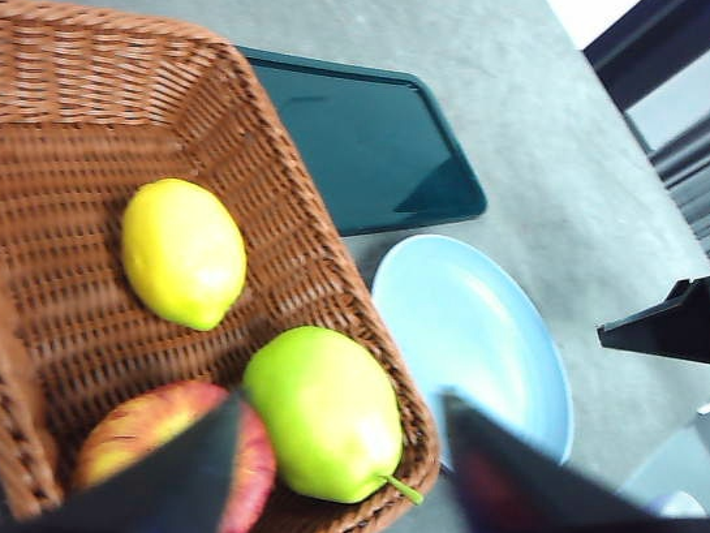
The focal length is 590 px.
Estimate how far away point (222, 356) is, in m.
0.323
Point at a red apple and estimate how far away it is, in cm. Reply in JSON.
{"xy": [141, 424], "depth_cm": 21.3}
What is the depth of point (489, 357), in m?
0.478
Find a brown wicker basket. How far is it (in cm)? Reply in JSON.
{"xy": [56, 107], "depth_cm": 32.2}
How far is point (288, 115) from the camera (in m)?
0.459
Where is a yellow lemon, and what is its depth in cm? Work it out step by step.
Pixel: (184, 257)
Endpoints: (184, 180), (184, 325)
Span in the image = 325 − 180 = 145 px
Actual span ≈ 7.2 cm
Depth = focal length × actual span ÷ span in the image = 590 × 7.2 ÷ 145 = 29.3 cm
